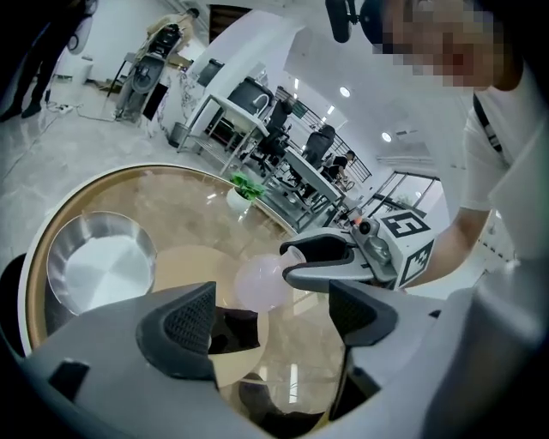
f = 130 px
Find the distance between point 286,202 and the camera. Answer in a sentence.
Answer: The camera is separated from point 286,202 by 180.0 centimetres.
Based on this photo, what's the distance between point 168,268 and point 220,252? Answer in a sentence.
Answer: Measured in 3D, the distance from point 168,268 to point 220,252 is 20.7 centimetres.
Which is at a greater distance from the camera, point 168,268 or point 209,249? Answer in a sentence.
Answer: Comparing how far point 168,268 and point 209,249 are from the camera, the farther is point 209,249.
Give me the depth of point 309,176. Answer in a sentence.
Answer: The distance from the camera to point 309,176 is 123.0 centimetres.
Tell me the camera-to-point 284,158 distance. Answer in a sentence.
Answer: Measured from the camera, point 284,158 is 120.4 centimetres away.
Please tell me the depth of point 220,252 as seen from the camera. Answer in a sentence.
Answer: From where the picture was taken, point 220,252 is about 49.3 centimetres away.
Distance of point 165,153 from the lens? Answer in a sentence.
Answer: From the viewpoint of this photo, point 165,153 is 105.9 centimetres away.
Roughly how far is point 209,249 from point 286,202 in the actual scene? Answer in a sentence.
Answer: Measured in 3D, the distance from point 209,249 to point 286,202 is 143.7 centimetres.
